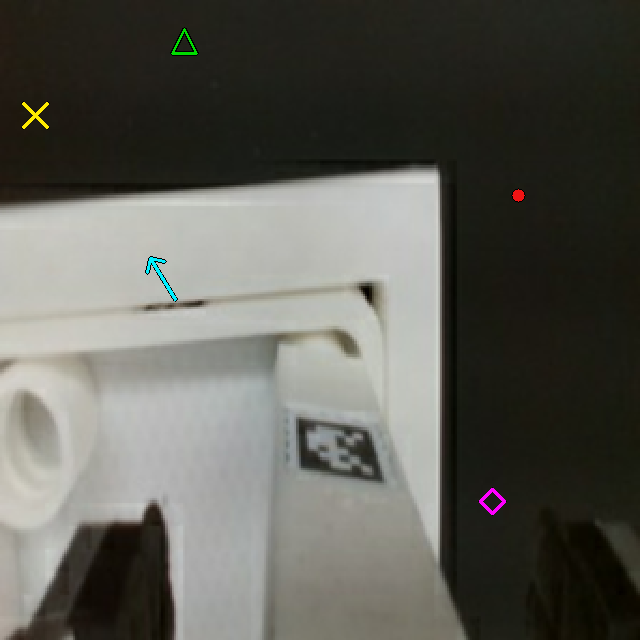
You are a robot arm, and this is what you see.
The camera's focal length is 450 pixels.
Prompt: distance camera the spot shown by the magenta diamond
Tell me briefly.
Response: Its depth is about 0.207 meters.

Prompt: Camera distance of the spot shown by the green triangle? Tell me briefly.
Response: 0.173 meters.

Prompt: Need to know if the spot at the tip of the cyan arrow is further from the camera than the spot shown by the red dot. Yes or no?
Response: No

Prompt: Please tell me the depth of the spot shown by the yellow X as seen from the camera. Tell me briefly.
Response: I'd say 0.171 meters.

